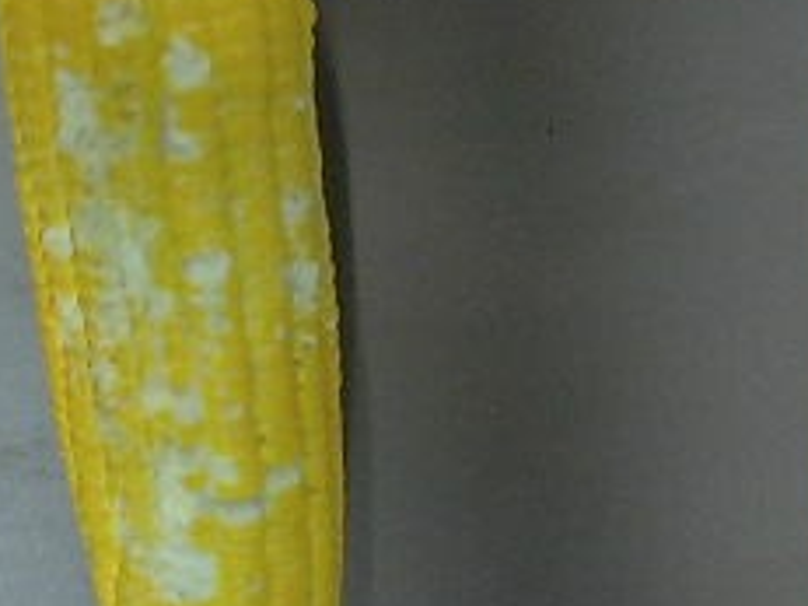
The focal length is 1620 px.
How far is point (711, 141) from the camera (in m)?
0.288
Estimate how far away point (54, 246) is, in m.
0.250
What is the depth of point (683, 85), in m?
0.285
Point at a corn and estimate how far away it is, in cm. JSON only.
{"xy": [166, 331], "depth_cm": 24.7}
